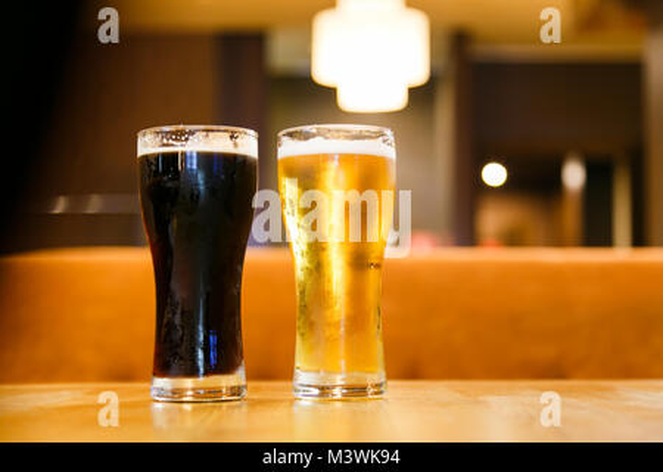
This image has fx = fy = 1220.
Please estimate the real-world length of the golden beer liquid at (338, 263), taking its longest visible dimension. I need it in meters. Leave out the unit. 0.148
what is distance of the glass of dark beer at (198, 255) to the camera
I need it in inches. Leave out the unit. 32.2
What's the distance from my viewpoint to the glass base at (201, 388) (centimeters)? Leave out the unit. 80.9
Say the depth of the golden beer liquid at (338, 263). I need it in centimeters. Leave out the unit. 82.9
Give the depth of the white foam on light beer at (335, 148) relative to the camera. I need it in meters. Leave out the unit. 0.826
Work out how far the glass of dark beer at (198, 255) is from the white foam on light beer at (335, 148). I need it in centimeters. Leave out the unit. 11.7
